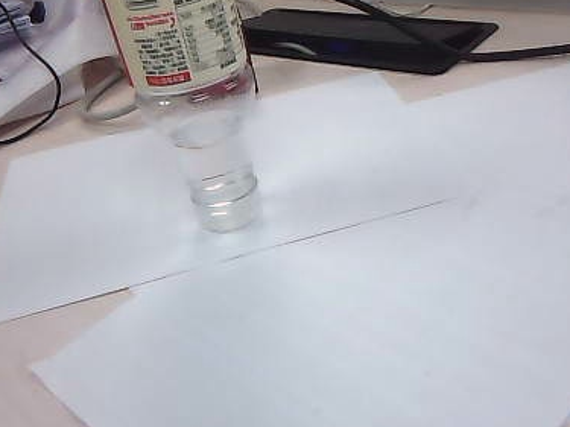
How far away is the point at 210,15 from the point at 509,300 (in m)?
0.196

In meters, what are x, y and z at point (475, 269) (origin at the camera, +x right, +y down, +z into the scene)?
(0.094, 0.028, 0.338)

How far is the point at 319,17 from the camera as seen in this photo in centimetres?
68.8

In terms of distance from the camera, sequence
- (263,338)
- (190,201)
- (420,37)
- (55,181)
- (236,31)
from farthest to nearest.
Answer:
(420,37), (55,181), (190,201), (236,31), (263,338)

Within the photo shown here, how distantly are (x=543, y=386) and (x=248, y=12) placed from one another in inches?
23.41

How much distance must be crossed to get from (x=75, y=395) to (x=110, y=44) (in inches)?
16.23

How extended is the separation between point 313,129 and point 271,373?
0.238 meters

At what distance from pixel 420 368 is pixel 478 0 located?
469 mm

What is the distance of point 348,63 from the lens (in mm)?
594

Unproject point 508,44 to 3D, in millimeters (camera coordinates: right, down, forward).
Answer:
(186, -140, 572)

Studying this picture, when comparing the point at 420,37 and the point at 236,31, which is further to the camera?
the point at 420,37

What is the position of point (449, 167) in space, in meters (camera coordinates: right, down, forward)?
(0.101, -0.028, 0.423)

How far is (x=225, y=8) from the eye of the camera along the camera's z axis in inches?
13.66

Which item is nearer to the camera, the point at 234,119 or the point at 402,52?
the point at 234,119

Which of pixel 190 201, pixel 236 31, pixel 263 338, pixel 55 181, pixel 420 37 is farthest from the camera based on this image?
pixel 420 37

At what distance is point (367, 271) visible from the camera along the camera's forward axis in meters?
0.352

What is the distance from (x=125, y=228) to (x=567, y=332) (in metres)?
0.262

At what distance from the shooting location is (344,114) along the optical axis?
1.680 ft

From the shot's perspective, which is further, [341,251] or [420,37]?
[420,37]

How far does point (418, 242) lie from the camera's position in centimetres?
36.6

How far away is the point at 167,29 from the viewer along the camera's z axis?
332 millimetres

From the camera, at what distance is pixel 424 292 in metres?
0.331

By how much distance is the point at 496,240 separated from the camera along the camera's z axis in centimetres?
35.4
